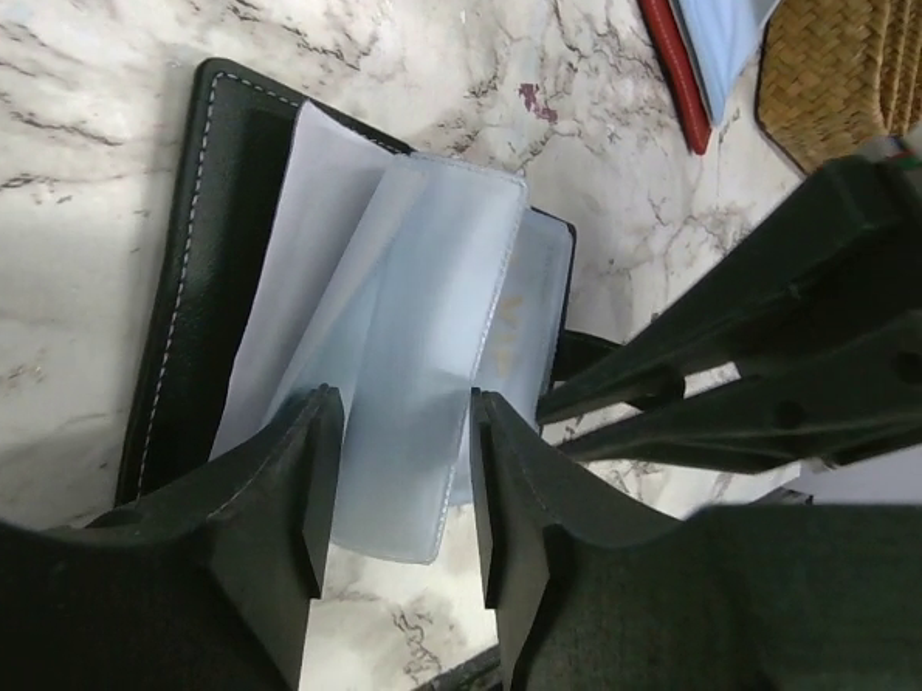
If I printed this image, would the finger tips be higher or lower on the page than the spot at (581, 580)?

In the image, the finger tips appear higher than the spot at (581, 580).

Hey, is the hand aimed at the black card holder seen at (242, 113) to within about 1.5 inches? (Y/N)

N

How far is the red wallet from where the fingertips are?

8.5 inches away.

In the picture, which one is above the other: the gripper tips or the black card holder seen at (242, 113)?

The black card holder seen at (242, 113) appears above the gripper tips in the picture.

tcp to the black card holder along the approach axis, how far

1.5 inches or so.

